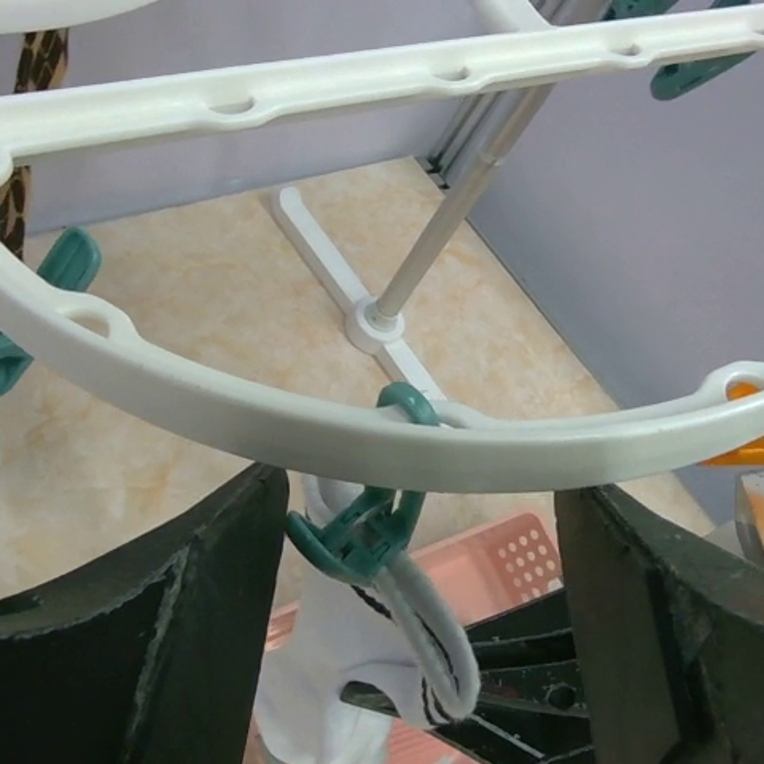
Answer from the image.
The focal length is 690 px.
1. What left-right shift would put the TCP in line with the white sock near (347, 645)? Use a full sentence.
Laterally, the white sock near (347, 645) lies away from the gripper tips by 24 millimeters to the left.
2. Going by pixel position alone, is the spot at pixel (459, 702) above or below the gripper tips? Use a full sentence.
In the image, the spot at pixel (459, 702) is below the gripper tips.
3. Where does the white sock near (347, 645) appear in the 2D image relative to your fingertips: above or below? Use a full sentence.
In the 2D image, the white sock near (347, 645) is below the fingertips.
